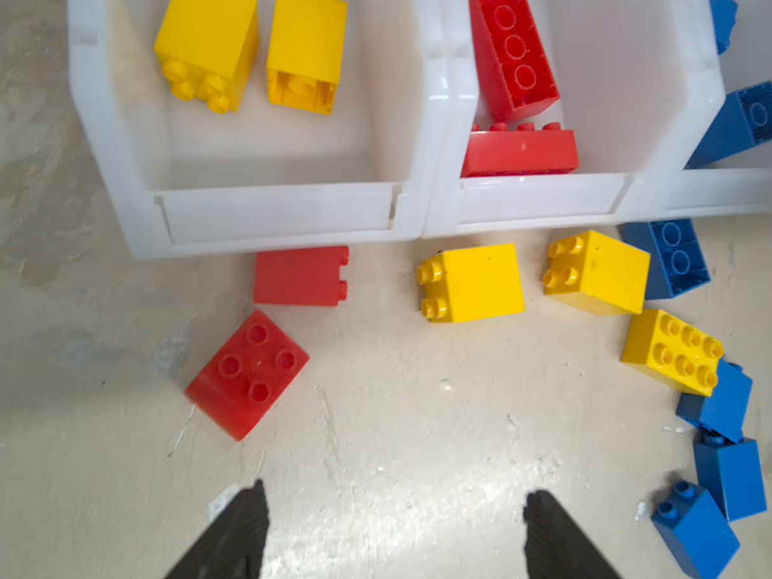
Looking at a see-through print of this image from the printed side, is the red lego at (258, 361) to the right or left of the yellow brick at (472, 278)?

left

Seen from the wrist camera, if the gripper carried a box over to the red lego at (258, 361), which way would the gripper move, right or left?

left

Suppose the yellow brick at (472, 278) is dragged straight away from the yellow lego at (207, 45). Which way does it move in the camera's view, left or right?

right

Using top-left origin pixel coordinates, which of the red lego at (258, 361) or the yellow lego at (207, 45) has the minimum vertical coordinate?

the yellow lego

